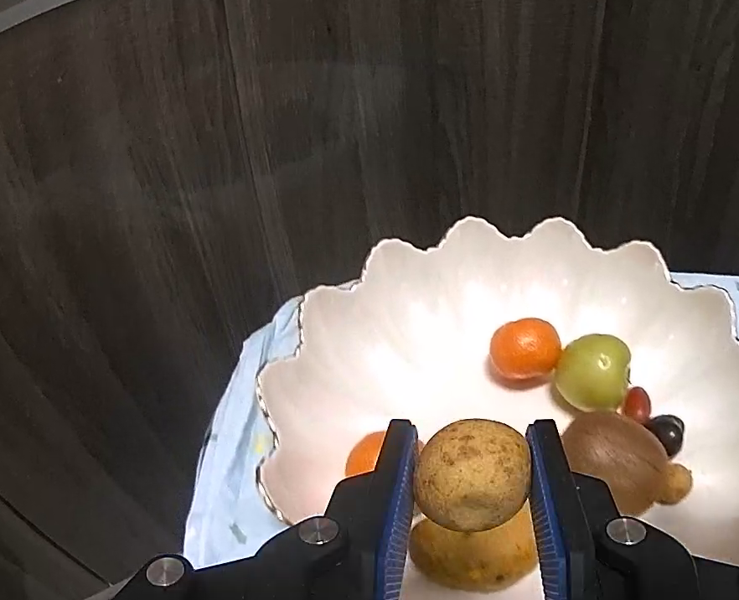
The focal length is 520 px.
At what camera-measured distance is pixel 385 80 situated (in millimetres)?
437

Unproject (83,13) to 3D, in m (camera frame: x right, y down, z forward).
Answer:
(-0.210, -0.193, 0.279)

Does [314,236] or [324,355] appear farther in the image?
[314,236]

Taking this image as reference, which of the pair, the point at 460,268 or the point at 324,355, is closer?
the point at 324,355

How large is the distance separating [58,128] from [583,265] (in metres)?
0.39

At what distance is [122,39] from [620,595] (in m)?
0.40

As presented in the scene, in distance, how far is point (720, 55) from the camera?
39.6cm

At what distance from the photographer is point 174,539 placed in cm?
60.7

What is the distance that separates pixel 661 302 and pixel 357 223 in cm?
30.5

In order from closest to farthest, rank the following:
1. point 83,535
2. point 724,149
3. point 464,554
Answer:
point 464,554
point 724,149
point 83,535

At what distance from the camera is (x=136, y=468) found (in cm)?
51.6

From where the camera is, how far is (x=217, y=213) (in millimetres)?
426

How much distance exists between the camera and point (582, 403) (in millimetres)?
272

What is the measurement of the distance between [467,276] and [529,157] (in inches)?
12.44

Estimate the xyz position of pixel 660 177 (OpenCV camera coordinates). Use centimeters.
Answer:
(34.7, -15.3, 54.0)

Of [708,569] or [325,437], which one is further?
[325,437]

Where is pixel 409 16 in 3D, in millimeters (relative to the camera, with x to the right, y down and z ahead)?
(26, -252, 410)

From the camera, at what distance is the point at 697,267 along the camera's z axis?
0.54 m

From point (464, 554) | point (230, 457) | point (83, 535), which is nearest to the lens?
point (464, 554)

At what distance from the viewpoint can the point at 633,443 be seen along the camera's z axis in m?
0.22

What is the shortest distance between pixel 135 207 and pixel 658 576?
0.41 m

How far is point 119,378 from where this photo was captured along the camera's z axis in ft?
1.49

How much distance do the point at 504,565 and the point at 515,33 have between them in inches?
19.27
